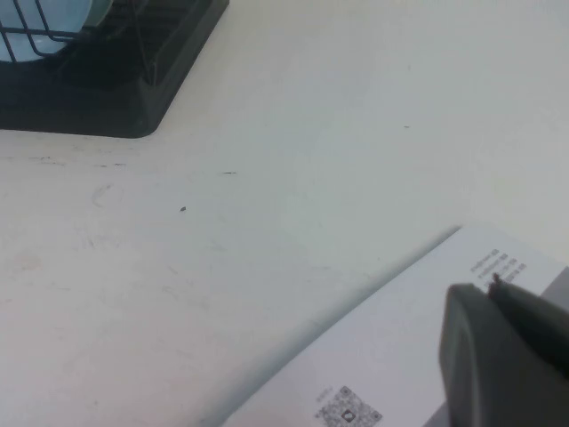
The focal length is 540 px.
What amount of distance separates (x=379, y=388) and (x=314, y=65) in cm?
32.5

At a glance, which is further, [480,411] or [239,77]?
[239,77]

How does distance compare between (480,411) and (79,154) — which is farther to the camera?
(79,154)

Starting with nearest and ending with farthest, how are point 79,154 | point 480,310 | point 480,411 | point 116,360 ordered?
point 480,411 < point 480,310 < point 116,360 < point 79,154

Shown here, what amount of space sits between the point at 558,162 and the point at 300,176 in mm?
172

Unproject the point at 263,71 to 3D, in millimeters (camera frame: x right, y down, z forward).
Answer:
(-12, -129, 470)

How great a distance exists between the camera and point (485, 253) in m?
0.292

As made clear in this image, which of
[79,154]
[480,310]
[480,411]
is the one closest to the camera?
[480,411]

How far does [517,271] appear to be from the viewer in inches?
11.06

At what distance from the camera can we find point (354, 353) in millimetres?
243

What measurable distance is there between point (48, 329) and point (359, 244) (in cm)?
16.8

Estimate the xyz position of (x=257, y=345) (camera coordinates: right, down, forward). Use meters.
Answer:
(-0.009, 0.060, 0.255)

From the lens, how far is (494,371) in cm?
7.8

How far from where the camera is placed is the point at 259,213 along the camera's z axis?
0.326 metres

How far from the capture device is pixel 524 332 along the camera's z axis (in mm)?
91

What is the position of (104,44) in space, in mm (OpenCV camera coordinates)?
(-125, -128, 393)

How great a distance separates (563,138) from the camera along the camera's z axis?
0.382m

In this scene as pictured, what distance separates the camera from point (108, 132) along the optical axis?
389 millimetres

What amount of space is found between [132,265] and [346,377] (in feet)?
0.437

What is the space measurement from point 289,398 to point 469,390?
0.143 metres

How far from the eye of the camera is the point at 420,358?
240 mm

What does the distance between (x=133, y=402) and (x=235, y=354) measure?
48 millimetres

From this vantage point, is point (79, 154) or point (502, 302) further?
point (79, 154)
